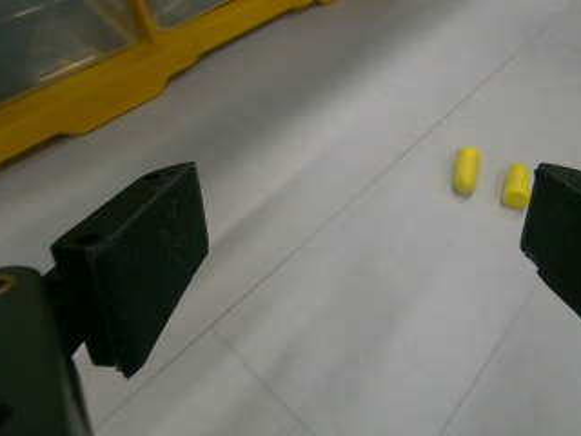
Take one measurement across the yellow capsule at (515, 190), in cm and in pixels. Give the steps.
True size ≈ 2.4 cm
Opposite edges: (515, 164), (515, 208)
Size in the image = 208 - 164 = 44 px
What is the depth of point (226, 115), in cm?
22.5
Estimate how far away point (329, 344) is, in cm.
16.0
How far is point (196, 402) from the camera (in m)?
0.145
